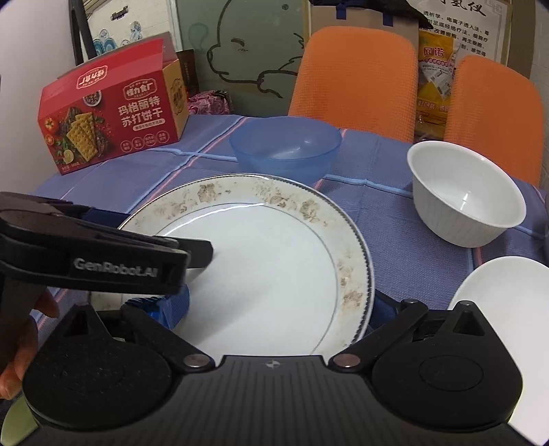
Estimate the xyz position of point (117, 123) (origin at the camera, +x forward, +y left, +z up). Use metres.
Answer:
(0.286, 0.215, 0.138)

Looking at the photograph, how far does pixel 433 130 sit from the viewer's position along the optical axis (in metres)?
0.79

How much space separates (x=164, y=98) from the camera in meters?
0.28

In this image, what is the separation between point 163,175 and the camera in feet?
0.87

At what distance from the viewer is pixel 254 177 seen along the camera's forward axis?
17.8 cm

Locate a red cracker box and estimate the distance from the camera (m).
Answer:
(113,120), 0.282 m

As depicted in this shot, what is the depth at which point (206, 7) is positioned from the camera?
102.7 centimetres

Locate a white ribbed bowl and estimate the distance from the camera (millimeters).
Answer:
(466, 193), 194 millimeters

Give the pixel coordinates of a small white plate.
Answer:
(507,308)

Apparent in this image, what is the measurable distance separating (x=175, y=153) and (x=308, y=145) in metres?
0.17

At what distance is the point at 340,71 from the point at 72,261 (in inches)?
29.27

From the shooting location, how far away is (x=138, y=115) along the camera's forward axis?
28.7 centimetres

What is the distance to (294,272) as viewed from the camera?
0.14m

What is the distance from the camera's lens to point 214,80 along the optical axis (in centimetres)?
135.8

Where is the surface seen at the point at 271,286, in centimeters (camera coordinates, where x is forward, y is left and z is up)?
(14.1, 0.2, -3.6)

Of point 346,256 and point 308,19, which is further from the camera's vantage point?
point 308,19

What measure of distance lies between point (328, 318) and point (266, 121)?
204mm

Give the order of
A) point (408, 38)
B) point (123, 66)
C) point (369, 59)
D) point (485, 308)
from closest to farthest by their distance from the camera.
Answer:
point (485, 308) → point (123, 66) → point (369, 59) → point (408, 38)

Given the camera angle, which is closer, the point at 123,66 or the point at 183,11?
the point at 123,66

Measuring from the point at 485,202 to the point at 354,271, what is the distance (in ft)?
0.55

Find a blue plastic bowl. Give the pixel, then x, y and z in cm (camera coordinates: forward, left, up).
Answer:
(284, 147), at (26.2, -1.1, 8.0)
